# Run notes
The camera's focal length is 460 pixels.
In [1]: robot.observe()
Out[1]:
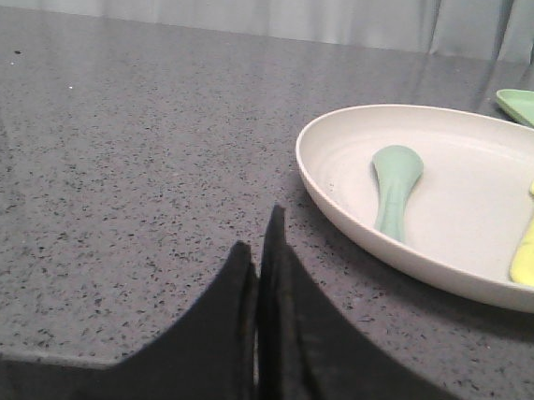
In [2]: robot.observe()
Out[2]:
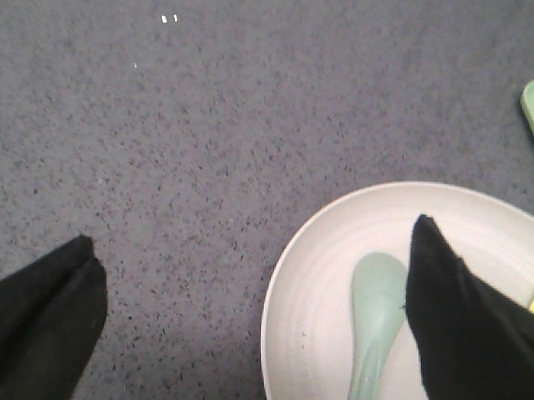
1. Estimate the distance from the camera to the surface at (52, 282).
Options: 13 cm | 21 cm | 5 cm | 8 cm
8 cm
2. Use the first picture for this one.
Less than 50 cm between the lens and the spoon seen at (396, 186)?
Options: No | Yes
Yes
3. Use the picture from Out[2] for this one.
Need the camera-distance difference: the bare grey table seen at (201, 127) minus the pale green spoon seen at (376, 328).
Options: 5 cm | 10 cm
10 cm
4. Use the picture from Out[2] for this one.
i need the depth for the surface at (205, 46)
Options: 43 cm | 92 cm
43 cm
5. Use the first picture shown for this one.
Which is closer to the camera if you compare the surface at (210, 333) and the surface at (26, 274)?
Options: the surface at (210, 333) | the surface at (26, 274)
the surface at (210, 333)
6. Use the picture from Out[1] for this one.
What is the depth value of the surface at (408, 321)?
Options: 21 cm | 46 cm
21 cm
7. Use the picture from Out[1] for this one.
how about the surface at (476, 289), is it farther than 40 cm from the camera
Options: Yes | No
No
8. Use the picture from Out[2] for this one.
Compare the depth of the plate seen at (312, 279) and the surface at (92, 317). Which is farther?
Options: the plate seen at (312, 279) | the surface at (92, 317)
the plate seen at (312, 279)
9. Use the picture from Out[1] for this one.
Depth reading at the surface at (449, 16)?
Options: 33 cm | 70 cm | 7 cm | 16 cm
70 cm
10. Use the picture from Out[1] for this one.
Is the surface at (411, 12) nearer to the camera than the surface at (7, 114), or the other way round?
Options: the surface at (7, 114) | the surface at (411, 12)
the surface at (7, 114)
